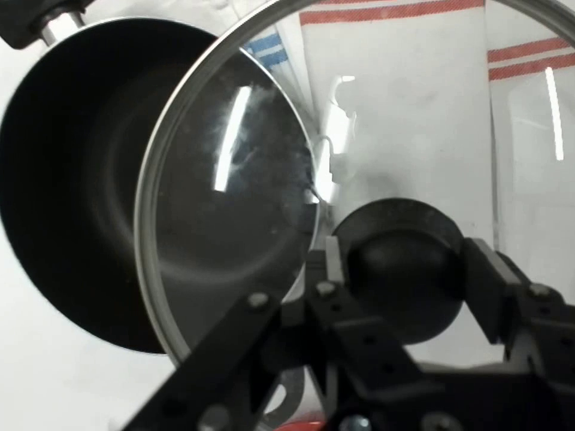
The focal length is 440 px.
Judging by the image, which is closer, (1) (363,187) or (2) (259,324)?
(2) (259,324)

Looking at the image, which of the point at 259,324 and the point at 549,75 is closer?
the point at 259,324

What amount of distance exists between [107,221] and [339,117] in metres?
0.245

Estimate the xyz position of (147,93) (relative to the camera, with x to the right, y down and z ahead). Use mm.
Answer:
(-128, -112, 415)

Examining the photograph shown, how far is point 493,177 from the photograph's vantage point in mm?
367

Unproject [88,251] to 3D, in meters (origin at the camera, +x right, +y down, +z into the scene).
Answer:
(-0.181, 0.033, 0.418)

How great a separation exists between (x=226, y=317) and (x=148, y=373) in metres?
0.420

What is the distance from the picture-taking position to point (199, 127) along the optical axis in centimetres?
21.3

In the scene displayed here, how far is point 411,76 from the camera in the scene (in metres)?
0.365

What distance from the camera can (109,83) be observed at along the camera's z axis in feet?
1.288

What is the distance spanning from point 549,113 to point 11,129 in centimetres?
42.2

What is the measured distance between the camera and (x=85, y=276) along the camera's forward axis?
1.315 feet

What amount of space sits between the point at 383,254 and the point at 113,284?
0.328m

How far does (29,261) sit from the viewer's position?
1.209 feet

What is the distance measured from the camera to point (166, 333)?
23.3cm

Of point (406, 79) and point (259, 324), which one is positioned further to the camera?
point (406, 79)

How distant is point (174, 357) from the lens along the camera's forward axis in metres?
0.234

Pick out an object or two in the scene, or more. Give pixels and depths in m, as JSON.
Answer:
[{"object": "lid", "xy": [415, 137], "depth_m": 0.375}, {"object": "pot", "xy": [75, 180], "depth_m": 0.422}]
